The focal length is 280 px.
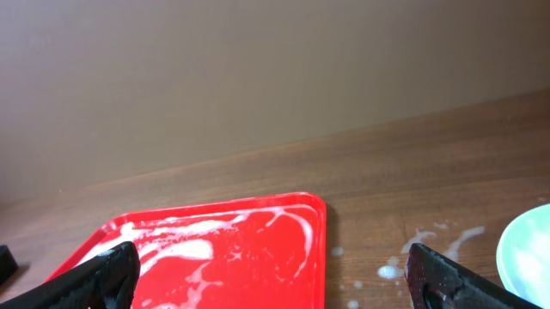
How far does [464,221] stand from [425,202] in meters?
0.050

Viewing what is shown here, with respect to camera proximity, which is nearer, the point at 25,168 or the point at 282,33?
the point at 282,33

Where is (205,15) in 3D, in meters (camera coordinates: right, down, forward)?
(-0.129, -0.267, 0.535)

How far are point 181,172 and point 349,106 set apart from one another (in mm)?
408

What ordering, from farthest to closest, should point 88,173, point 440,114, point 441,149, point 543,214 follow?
1. point 88,173
2. point 440,114
3. point 441,149
4. point 543,214

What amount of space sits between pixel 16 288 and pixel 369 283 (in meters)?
0.527

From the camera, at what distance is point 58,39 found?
584 millimetres

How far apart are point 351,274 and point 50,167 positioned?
2.707 ft

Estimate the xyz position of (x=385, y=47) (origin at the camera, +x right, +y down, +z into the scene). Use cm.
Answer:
(21.6, -20.2, 53.0)

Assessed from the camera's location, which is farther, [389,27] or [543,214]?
[389,27]

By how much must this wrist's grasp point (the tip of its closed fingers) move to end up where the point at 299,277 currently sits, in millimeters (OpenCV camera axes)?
(30, 102, 211)

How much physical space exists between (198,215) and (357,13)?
0.458 m

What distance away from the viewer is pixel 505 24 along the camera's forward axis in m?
0.494

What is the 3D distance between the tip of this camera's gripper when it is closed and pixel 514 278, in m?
0.259

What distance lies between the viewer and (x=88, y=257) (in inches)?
17.63

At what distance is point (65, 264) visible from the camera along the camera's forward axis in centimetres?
43.8

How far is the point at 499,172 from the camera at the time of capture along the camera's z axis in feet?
1.211

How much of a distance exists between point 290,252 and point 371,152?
259mm

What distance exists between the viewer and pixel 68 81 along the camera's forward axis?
627mm

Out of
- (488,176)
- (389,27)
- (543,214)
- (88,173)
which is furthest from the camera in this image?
(88,173)

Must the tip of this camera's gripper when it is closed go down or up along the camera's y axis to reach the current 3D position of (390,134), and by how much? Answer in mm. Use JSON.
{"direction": "up", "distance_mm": 73}

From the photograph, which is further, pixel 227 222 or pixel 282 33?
pixel 282 33

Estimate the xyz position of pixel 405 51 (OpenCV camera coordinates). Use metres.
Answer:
(0.253, -0.194, 0.529)

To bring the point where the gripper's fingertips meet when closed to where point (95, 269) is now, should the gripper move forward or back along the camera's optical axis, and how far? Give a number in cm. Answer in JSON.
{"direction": "back", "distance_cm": 2.2}

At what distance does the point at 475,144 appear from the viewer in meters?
0.439

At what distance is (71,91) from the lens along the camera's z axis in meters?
0.637

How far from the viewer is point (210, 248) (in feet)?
1.273
